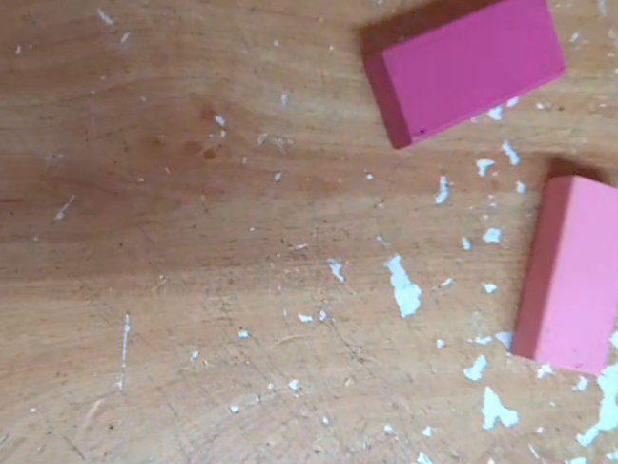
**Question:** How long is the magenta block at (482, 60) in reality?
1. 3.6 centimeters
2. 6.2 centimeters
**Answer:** 2

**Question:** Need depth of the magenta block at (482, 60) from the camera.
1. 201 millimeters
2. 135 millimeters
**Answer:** 1

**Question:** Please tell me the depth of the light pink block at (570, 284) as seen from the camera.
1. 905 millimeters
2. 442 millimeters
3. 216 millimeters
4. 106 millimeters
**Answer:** 3

